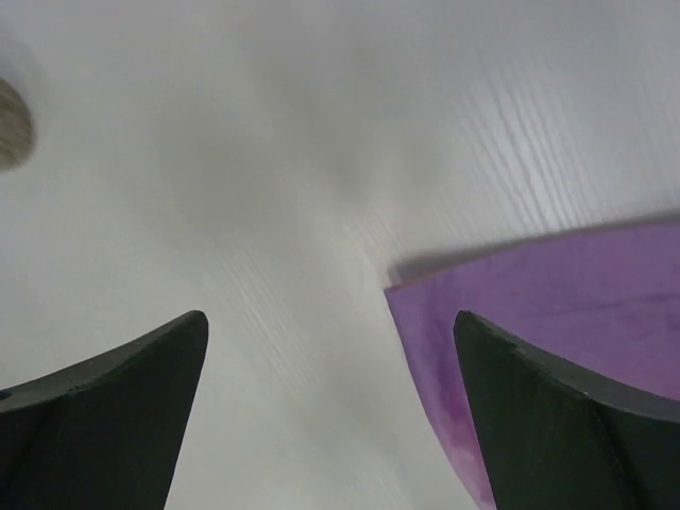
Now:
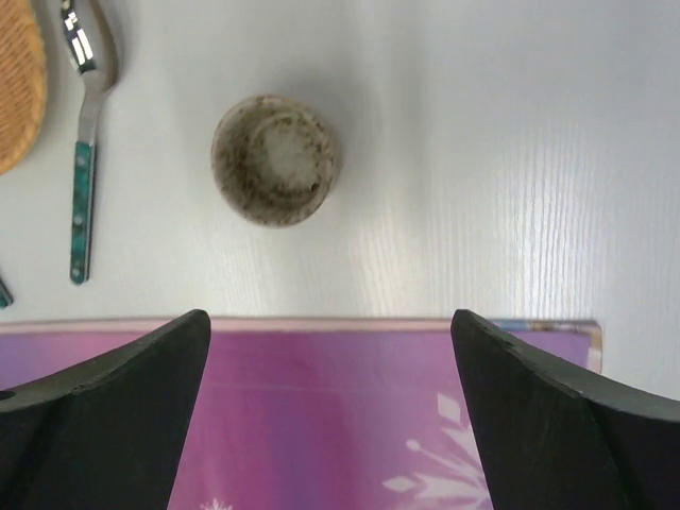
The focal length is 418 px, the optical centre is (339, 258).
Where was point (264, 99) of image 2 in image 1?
out of view
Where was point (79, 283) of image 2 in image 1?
out of view
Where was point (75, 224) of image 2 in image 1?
out of view
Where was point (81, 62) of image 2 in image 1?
out of view
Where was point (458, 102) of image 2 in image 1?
out of view
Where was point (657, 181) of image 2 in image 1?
out of view
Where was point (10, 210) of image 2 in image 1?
out of view
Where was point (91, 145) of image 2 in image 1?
out of view
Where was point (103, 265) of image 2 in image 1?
out of view
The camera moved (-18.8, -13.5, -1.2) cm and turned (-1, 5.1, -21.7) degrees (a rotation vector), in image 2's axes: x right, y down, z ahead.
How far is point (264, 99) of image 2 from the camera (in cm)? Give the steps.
Same point in image 1: out of view, so can't triangulate
Estimated depth ≈ 22.0 cm
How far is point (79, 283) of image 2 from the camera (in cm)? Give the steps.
Same point in image 1: out of view, so can't triangulate
Estimated depth ≈ 32.9 cm
